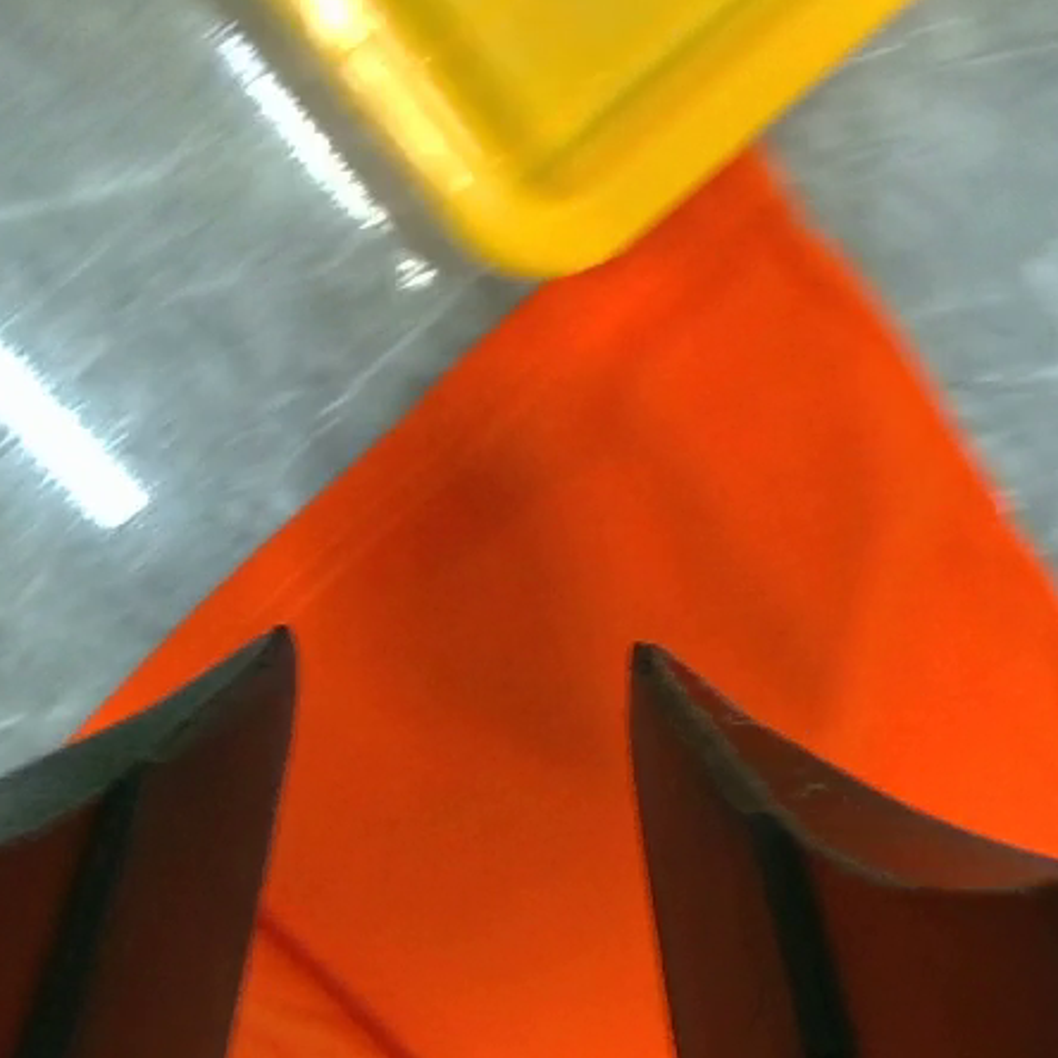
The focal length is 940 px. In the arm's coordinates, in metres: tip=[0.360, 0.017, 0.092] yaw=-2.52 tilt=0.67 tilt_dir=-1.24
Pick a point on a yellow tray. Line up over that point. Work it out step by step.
Yellow tray: pixel (556, 103)
Spot straight below the gripper: (403, 544)
Gap right in the picture: about 0.033 m
Gap up in the picture: about 0.098 m
Picture right, in the arm's axes = (cos(yaw), sin(yaw)) = (cos(-2.52), sin(-2.52)) = (-0.813, -0.582)
Picture up, in the arm's axes = (-sin(yaw), cos(yaw)) = (0.582, -0.813)
Move = gap right * picture right + gap up * picture up = 0.033 * (-0.813, -0.582) + 0.098 * (0.582, -0.813) = (0.030, -0.099) m
New position = tip + move = (0.360, 0.017) + (0.030, -0.099) = (0.390, -0.082) m
Length of the move = sqrt(0.030^2 + (-0.099)^2) = 0.103 m
Already lined up (within 0.02 m)? 0.103 >= 0.02, so no
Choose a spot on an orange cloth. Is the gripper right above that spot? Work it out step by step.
Orange cloth: pixel (699, 458)
Spot straight below the gripper: (403, 544)
Gap right in the picture: about 0.072 m
Gap up in the picture: about 0.020 m
Picture right, in the arm's axes = (cos(yaw), sin(yaw)) = (cos(-2.52), sin(-2.52)) = (-0.813, -0.582)
Picture up, in the arm's axes = (-sin(yaw), cos(yaw)) = (0.582, -0.813)
Move = gap right * picture right + gap up * picture up = 0.072 * (-0.813, -0.582) + 0.020 * (0.582, -0.813) = (-0.047, -0.058) m
New position = tip + move = (0.360, 0.017) + (-0.047, -0.058) = (0.313, -0.041) m
Length of the move = sqrt((-0.047)^2 + (-0.058)^2) = 0.075 m
Lined up (within 0.02 m)? 0.075 >= 0.02, so no
